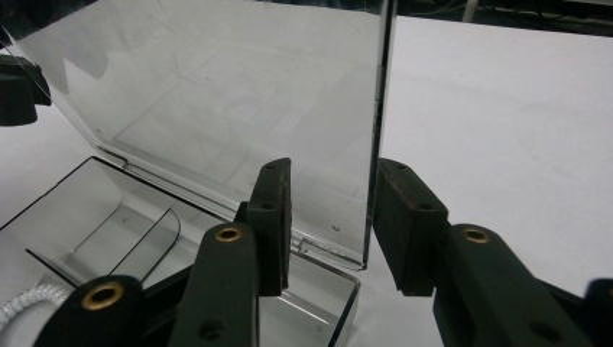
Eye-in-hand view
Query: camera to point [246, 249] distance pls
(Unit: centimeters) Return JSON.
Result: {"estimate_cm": 6.4}
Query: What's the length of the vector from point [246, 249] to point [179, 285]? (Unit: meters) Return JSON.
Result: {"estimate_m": 0.016}
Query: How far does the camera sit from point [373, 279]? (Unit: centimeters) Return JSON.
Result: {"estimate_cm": 17.2}
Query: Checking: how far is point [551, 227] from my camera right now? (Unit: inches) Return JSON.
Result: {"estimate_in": 7.1}
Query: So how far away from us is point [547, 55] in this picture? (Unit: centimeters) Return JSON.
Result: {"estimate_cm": 28.8}
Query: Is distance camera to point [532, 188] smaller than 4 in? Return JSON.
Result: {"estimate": false}
